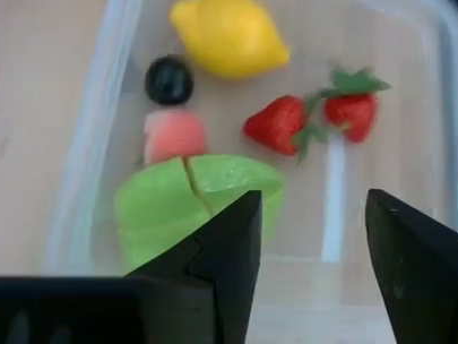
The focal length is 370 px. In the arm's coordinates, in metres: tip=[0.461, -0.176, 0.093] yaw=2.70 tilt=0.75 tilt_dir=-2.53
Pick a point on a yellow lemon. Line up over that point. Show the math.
Yellow lemon: at (224, 25)
Spot straight below the gripper: (223, 226)
Gap right in the image ≈ -0.017 m
Gap up in the image ≈ 0.089 m
Image right, in the arm's axes = (cos(yaw), sin(yaw)) = (cos(2.70), sin(2.70)) = (-0.904, 0.427)
Image up, in the arm's axes = (-sin(yaw), cos(yaw)) = (-0.427, -0.904)
Move = gap right × image right + gap up × image up = -0.017 × (-0.904, 0.427) + 0.089 × (-0.427, -0.904) = (-0.023, -0.088) m
Goal = tip + move = (0.461, -0.176) + (-0.023, -0.088) = (0.438, -0.264) m
Length of the move = √((-0.023)² + (-0.088)²) = 0.091 m
Already lined up (within 0.02 m)? 0.091 ≥ 0.02, so no
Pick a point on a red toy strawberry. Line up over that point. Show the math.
Red toy strawberry: at (352, 104)
Spot straight below the gripper: (223, 226)
Gap right in the image ≈ 0.071 m
Gap up in the image ≈ 0.072 m
Image right, in the arm's axes = (cos(yaw), sin(yaw)) = (cos(2.70), sin(2.70)) = (-0.904, 0.427)
Image up, in the arm's axes = (-sin(yaw), cos(yaw)) = (-0.427, -0.904)
Move = gap right × image right + gap up × image up = 0.071 × (-0.904, 0.427) + 0.072 × (-0.427, -0.904) = (-0.095, -0.035) m
Goal = tip + move = (0.461, -0.176) + (-0.095, -0.035) = (0.366, -0.211) m
Length of the move = √((-0.095)² + (-0.035)²) = 0.101 m
Already lined up (within 0.02 m)? 0.101 ≥ 0.02, so no
